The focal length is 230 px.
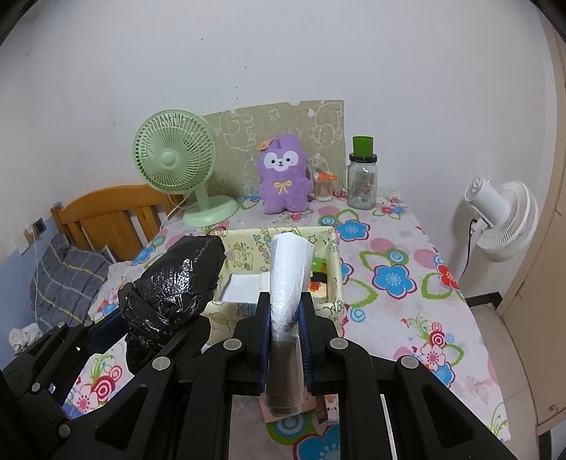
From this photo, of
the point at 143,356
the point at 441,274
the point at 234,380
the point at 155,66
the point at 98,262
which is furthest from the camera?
the point at 98,262

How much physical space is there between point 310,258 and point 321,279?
19.3 cm

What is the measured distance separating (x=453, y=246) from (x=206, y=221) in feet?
3.06

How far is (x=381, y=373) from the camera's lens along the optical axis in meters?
0.06

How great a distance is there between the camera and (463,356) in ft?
0.67

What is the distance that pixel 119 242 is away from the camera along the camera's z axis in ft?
2.85

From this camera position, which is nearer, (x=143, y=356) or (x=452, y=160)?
(x=143, y=356)

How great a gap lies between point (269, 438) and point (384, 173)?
71.5 cm

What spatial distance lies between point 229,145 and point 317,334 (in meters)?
0.68

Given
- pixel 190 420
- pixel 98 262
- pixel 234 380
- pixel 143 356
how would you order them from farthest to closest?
pixel 98 262 > pixel 143 356 > pixel 234 380 > pixel 190 420

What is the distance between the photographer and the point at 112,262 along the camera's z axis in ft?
2.81

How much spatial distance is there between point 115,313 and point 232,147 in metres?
0.64

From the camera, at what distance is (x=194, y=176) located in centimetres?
50.0

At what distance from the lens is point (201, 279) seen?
12.1cm

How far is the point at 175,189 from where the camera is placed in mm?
526

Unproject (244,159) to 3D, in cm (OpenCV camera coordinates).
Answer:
(-11.9, -21.9, 68.5)

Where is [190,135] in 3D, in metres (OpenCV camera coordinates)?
(-0.201, -0.208, 0.445)

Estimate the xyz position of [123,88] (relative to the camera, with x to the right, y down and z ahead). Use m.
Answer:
(-0.558, -0.509, 0.548)

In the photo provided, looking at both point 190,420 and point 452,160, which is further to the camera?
point 452,160

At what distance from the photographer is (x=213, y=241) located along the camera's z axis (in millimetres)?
134

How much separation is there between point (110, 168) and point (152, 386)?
0.98 meters

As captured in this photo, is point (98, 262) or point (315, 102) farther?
point (98, 262)

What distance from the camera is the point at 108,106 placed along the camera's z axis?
1.898 ft
